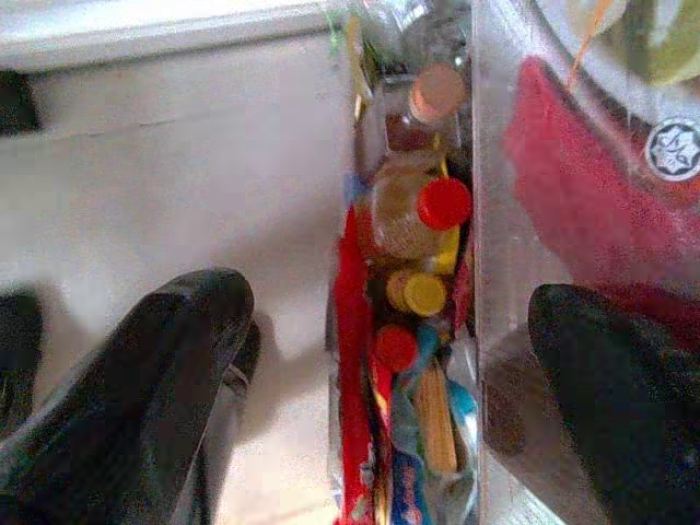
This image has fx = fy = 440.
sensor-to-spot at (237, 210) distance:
645 mm.
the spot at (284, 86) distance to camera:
646 mm.
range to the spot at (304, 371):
667 mm.
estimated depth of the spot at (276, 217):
654 mm.
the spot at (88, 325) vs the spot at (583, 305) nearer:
The spot at (583, 305).
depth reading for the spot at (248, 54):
634 mm.
